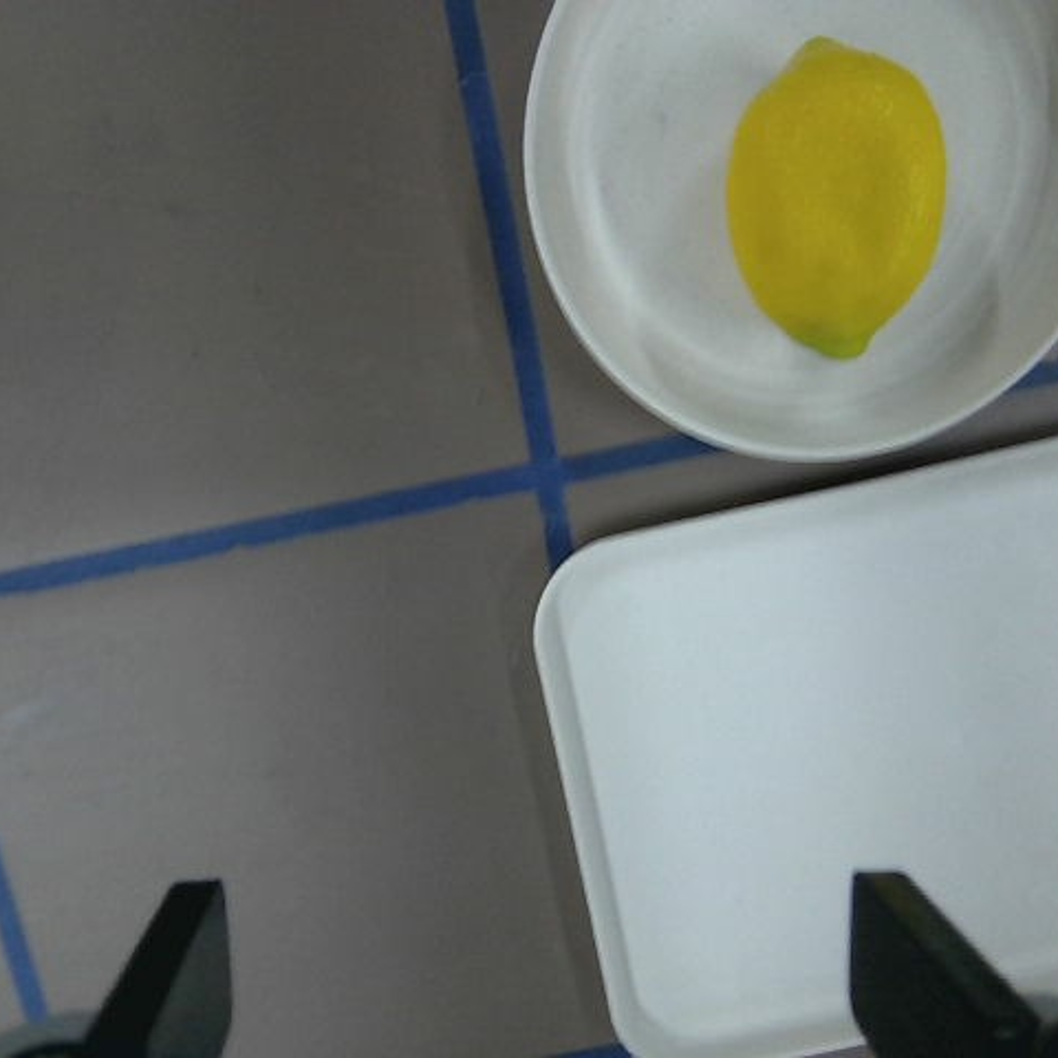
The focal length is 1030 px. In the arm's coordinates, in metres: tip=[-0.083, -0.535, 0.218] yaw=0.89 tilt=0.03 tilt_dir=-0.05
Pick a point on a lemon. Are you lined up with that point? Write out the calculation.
Lemon: pixel (836, 181)
Spot straight below the gripper: (481, 607)
Offset right in the image ~ 0.103 m
Offset up in the image ~ 0.137 m
Image right, in the arm's axes = (cos(yaw), sin(yaw)) = (cos(0.89), sin(0.89)) = (0.629, 0.777)
Image up, in the arm's axes = (-sin(yaw), cos(yaw)) = (-0.777, 0.629)
Move = offset right * image right + offset up * image up = 0.103 * (0.629, 0.777) + 0.137 * (-0.777, 0.629) = (-0.042, 0.166) m
New position = tip + move = (-0.083, -0.535) + (-0.042, 0.166) = (-0.125, -0.369) m
Length of the move = sqrt((-0.042)**2 + 0.166**2) = 0.171 m
Lined up (within 0.02 m)? 0.171 >= 0.02, so no
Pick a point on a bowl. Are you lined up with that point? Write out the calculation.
Bowl: pixel (644, 87)
Spot straight below the gripper: (481, 607)
Offset right in the image ~ 0.057 m
Offset up in the image ~ 0.177 m
Image right, in the arm's axes = (cos(yaw), sin(yaw)) = (cos(0.89), sin(0.89)) = (0.629, 0.777)
Image up, in the arm's axes = (-sin(yaw), cos(yaw)) = (-0.777, 0.629)
Move = offset right * image right + offset up * image up = 0.057 * (0.629, 0.777) + 0.177 * (-0.777, 0.629) = (-0.102, 0.156) m
New position = tip + move = (-0.083, -0.535) + (-0.102, 0.156) = (-0.185, -0.379) m
Length of the move = sqrt((-0.102)**2 + 0.156**2) = 0.186 m
Lined up (within 0.02 m)? 0.186 >= 0.02, so no
